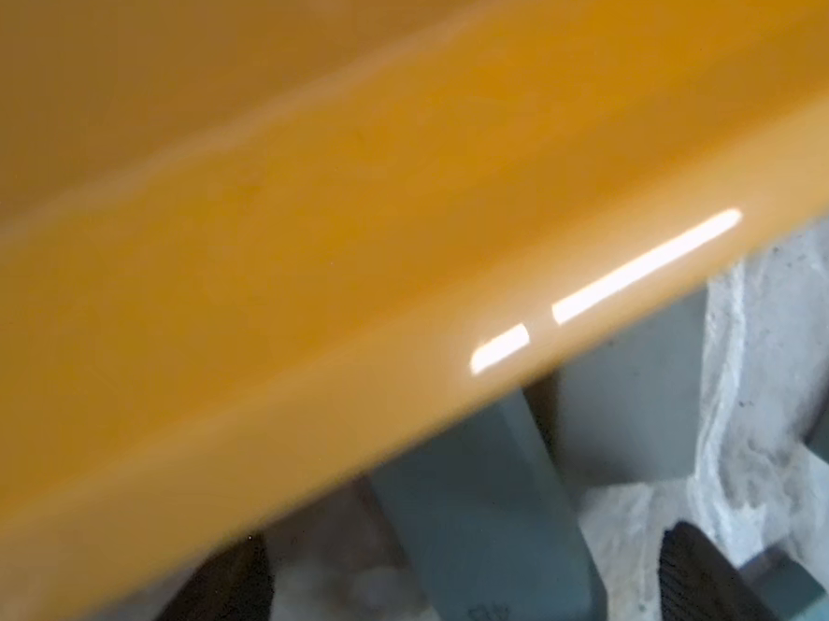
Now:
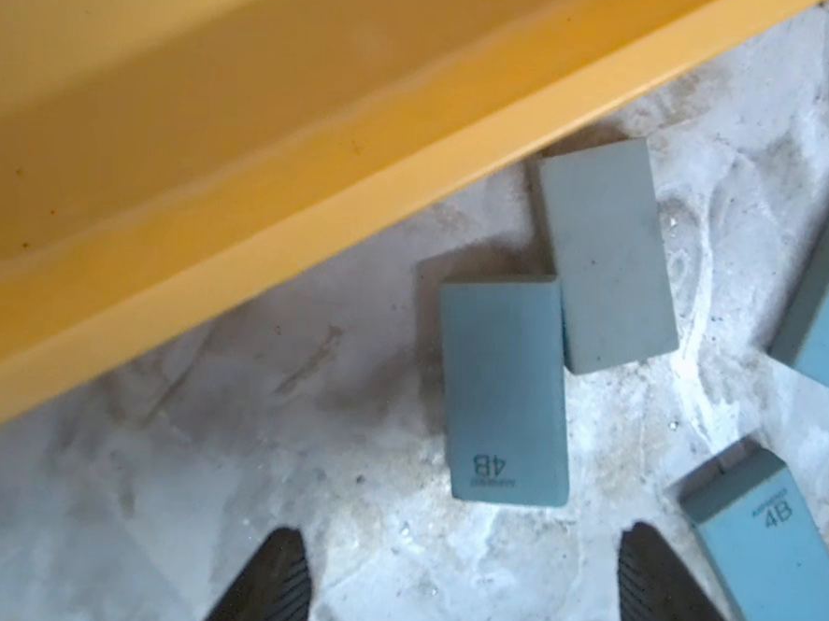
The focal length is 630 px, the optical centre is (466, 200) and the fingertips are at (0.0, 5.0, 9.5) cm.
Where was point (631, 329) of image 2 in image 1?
[651, 432]
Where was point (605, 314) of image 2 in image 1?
[616, 410]
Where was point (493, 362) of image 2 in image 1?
[473, 489]
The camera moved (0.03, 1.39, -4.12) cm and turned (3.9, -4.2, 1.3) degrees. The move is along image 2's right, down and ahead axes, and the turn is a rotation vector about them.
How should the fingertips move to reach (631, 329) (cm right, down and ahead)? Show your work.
Match in image 1: (651, 432)
Lens distortion: small
Without the rotation = (651, 432) rotated by (-3.9, 4.2, -1.3) degrees = (715, 484)
Shift in y = 484 − 329 = 155 px
Pixels from centre = 484 − 200 = 284 px
Depth = (focal length × move down − pixels from centre × move ahead) ÷ shift = (630 × 1.39 − 284 × (-4.12)) ÷ 155 = (875.7 − (-1170.08)) ÷ 155 = 2045.78 ÷ 155 = 13.2 cm
Right of the camera ≈ 3.4 cm
Down from the camera ≈ 2.5 cm
From the fingertips = (right, down, depth) − fingertips = (3.4, 2.5, 13.2) − (0.0, 5.0, 9.5) = (3.4, -2.5, 3.7) cm
Between the fingers? no
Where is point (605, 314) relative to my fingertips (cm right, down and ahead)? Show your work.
Match in image 1: (616, 410)
Lens distortion: small
Without the rotation = (616, 410) rotated by (-3.9, 4.2, -1.3) degrees = (676, 460)
Shift in y = 460 − 314 = 146 px
Pixels from centre = 460 − 200 = 260 px
Depth = (focal length × move down − pixels from centre × move ahead) ÷ shift = (630 × 1.39 − 260 × (-4.12)) ÷ 146 = (875.7 − (-1071.2)) ÷ 146 = 1946.9 ÷ 146 = 13.3 cm
Right of the camera = (x − centre x) × depth ÷ focal length = (605 − 466) × 13.3 ÷ 630 = 2.9 cm
Down from the camera = (y − centre y) × depth ÷ focal length = (314 − 200) × 13.3 ÷ 630 = 2.4 cm
From the fingertips = (right, down, depth) − fingertips = (2.9, 2.4, 13.3) − (0.0, 5.0, 9.5) = (2.9, -2.6, 3.8) cm
Between the fingers? no
